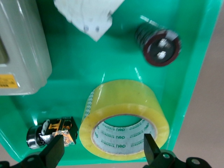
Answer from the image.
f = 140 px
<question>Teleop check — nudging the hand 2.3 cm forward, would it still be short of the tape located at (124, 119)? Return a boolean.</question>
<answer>True</answer>
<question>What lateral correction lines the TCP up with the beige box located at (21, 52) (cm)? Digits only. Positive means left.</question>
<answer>6.3</answer>
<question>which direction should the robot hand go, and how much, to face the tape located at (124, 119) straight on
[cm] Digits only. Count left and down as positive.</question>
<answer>[-2.8, -0.4]</answer>
